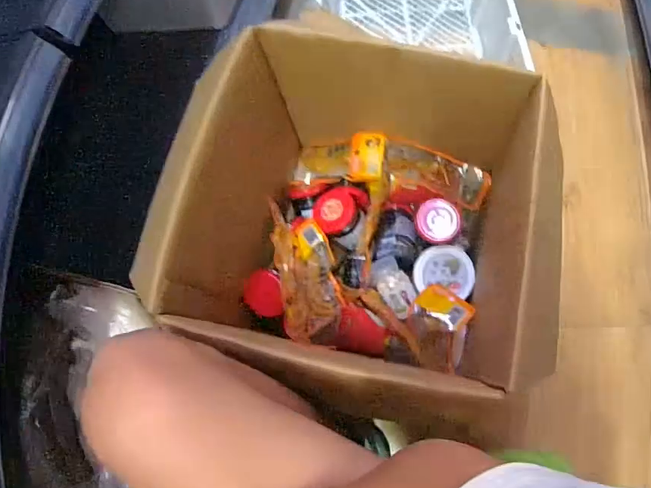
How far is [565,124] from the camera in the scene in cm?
79.4

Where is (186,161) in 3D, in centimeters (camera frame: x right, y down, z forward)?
(-14.6, -8.0, 46.0)

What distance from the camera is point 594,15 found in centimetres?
82.9

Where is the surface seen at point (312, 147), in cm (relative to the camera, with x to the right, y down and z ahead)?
(-2.4, -15.7, 75.8)

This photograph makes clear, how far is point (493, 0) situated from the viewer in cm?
72.3

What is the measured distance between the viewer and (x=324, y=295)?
58.5cm

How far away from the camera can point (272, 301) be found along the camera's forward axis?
1.969ft

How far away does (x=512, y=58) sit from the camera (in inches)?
26.97

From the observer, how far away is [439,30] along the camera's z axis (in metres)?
0.853

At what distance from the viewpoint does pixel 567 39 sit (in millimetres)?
827

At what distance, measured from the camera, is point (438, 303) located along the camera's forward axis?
0.576 meters
